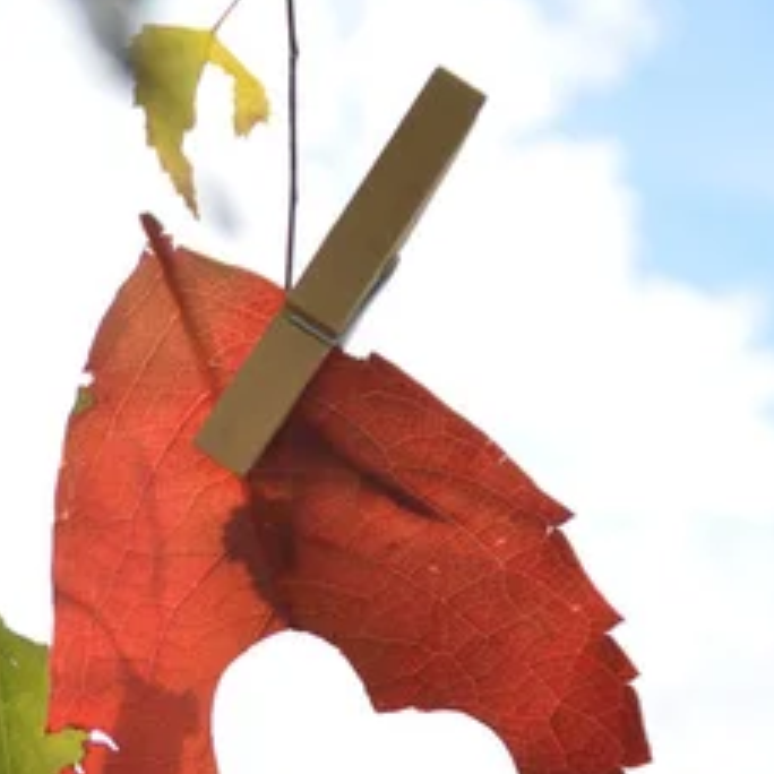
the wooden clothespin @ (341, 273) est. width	0.4 inches.
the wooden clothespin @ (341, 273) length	2.7 inches.
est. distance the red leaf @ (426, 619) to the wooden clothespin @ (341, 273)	2.1 inches.
